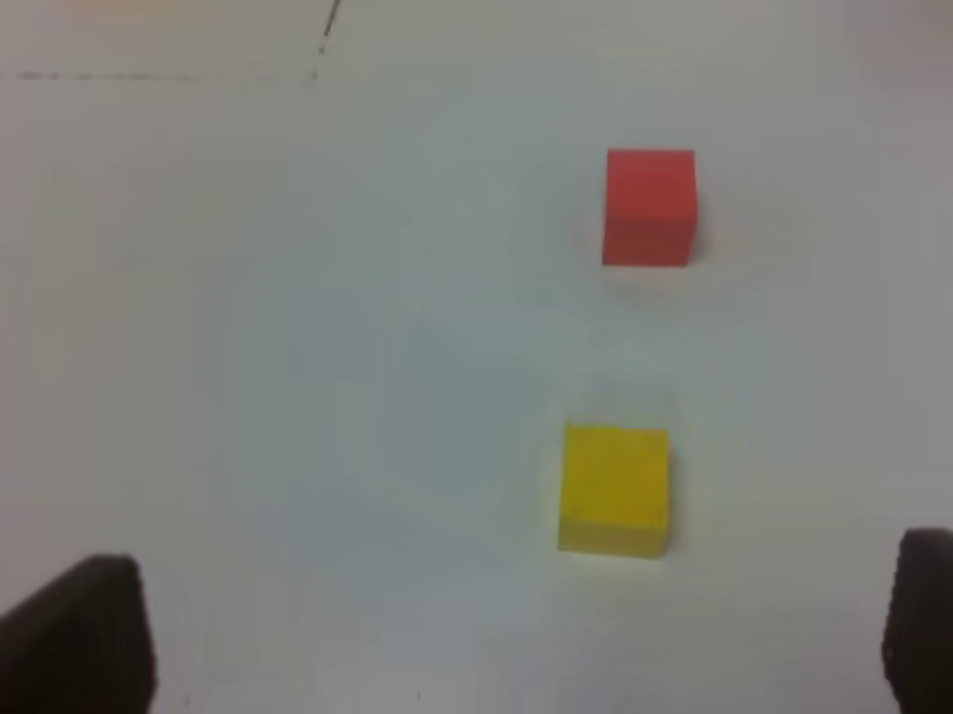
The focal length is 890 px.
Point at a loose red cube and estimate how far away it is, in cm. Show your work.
Location: (651, 206)
Edges: (650, 149), (650, 265)
Size in pixels = 265 - 149 = 116 px
Real size ≈ 5.4 cm
Distance = focal length × real size / size in pixels = 890 × 5.4 / 116 = 41.4 cm
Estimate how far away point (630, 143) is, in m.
0.48
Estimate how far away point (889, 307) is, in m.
0.41
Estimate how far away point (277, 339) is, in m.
0.42
